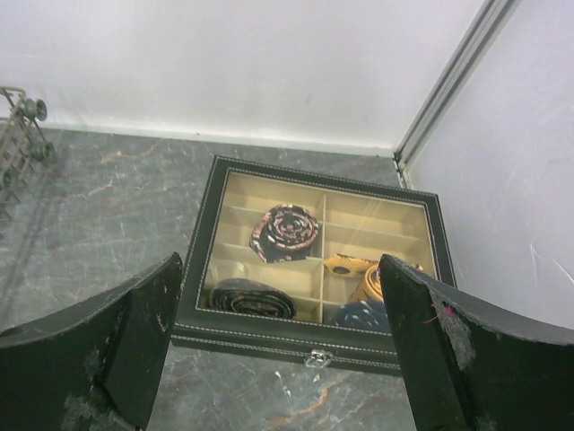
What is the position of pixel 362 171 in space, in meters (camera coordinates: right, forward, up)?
(0.140, 0.638, 0.082)

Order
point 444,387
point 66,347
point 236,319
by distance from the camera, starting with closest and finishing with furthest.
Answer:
point 66,347, point 444,387, point 236,319

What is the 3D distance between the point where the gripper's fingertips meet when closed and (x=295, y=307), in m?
0.264

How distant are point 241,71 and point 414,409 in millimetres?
527

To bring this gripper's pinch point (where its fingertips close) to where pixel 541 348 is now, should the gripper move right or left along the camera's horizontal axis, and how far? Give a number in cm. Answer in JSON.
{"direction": "right", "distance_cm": 4.4}

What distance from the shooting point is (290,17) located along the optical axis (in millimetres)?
478

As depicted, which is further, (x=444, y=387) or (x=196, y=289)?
(x=196, y=289)

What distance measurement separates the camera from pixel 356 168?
638mm

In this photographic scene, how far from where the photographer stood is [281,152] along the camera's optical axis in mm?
629

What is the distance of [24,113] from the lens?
0.468m

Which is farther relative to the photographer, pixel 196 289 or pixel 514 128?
pixel 514 128

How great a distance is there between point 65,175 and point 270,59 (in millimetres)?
357

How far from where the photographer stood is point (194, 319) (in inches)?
14.32

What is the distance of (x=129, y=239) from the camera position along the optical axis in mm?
485

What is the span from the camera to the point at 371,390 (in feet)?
1.404

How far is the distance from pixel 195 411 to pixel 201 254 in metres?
0.173

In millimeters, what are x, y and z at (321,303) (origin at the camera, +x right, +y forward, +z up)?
(44, 426, -106)

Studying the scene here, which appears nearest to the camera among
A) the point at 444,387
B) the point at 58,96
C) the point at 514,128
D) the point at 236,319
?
the point at 444,387

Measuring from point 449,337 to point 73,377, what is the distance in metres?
0.088

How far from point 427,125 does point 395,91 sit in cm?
8.9

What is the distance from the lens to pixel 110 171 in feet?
1.784

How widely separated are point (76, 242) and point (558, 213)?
23.21 inches

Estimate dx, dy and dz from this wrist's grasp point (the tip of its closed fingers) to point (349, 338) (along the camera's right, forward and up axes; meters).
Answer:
(0.071, 0.232, -0.112)

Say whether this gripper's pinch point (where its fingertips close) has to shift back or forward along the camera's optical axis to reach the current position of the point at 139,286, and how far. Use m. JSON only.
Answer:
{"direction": "back", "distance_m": 0.041}

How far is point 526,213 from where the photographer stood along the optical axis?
42.1 centimetres

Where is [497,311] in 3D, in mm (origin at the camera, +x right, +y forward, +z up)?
(54, 88, -24)

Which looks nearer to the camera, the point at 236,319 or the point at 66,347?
the point at 66,347
